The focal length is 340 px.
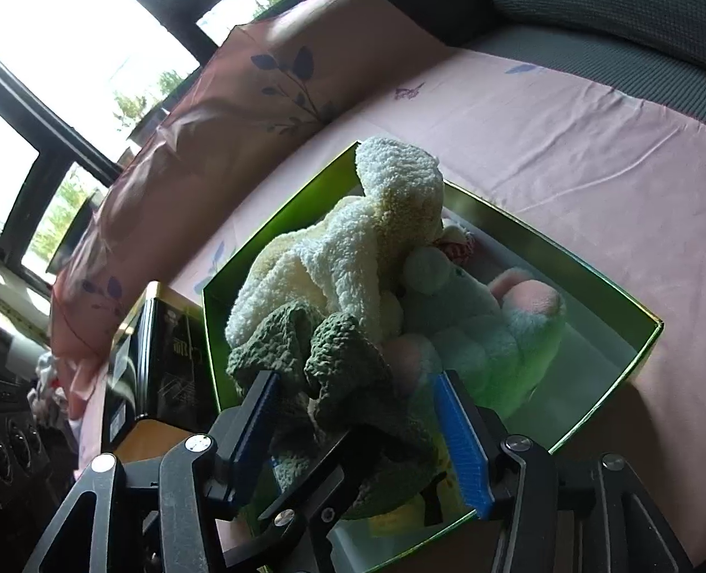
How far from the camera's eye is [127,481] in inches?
2.41

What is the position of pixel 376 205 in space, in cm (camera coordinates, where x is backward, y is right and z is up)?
(-14.7, 1.0, 3.5)

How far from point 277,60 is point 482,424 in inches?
23.21

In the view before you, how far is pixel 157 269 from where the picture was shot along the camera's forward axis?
594 mm

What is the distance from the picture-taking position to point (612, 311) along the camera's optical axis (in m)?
0.12

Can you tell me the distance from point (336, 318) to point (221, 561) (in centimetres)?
8.8

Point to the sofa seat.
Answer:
[610,54]

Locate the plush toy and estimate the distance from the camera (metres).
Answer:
[494,330], 0.141 metres

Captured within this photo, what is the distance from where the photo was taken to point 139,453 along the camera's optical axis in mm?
172

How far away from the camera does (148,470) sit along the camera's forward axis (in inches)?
2.61

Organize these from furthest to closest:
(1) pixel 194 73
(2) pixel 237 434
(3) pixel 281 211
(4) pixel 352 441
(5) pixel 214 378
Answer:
(1) pixel 194 73 > (3) pixel 281 211 > (5) pixel 214 378 > (4) pixel 352 441 > (2) pixel 237 434

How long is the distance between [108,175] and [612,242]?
1425 mm

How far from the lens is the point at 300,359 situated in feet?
0.39

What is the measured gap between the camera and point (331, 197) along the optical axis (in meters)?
0.30

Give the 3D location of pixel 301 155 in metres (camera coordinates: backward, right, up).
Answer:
(-0.503, -0.080, 0.204)

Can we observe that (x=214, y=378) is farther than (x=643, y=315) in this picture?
Yes

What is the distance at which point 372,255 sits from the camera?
143 mm

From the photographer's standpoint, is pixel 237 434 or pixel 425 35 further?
pixel 425 35

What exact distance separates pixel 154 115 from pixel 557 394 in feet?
4.79
